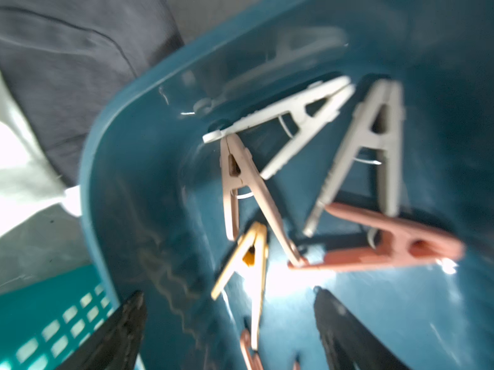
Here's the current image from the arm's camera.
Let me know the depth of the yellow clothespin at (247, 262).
Approximately 12.9 cm.
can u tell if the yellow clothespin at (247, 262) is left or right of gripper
Should be right.
